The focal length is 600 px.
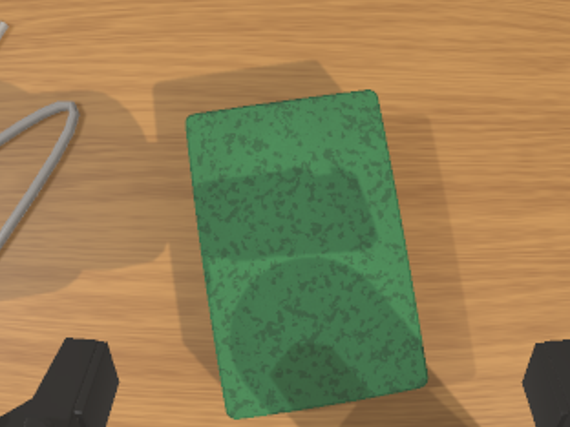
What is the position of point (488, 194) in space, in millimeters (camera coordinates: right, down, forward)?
(86, -8, 245)

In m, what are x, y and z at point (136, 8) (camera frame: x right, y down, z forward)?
(-0.068, -0.092, 0.256)

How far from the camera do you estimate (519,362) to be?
0.235 metres

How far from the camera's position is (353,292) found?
0.680 ft

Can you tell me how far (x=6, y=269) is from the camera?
239 mm

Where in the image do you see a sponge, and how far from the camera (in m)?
[304,254], 0.209 m

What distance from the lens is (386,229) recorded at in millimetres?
210

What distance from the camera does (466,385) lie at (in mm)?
234

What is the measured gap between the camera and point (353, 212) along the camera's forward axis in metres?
0.211

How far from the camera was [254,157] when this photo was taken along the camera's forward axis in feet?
0.701

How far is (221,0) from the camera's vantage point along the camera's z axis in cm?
25.7
